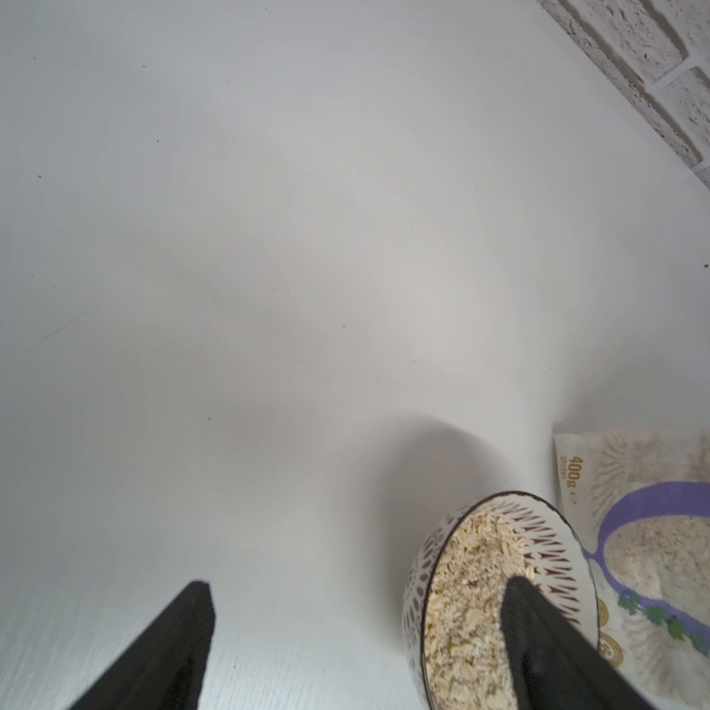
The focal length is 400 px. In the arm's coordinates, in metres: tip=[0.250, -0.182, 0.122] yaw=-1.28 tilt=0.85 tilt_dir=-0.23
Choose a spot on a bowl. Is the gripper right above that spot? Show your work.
Bowl: pixel (416, 571)
Spot straight below the gripper: (250, 527)
Offset right in the picture ≈ 0.066 m
Offset up in the picture ≈ -0.018 m
Picture right, in the arm's axes = (cos(yaw), sin(yaw)) = (cos(-1.28), sin(-1.28)) = (0.287, -0.958)
Picture up, in the arm's axes = (-sin(yaw), cos(yaw)) = (0.958, 0.287)
Move = offset right · picture right + offset up · picture up = 0.066 · (0.287, -0.958) + (-0.018) · (0.958, 0.287) = (0.002, -0.068) m
Target = tip + move = (0.250, -0.182) + (0.002, -0.068) = (0.252, -0.250) m
Length of the move = √(0.002² + (-0.068)²) = 0.068 m
Lined up (within 0.02 m)? 0.068 ≥ 0.02, so no
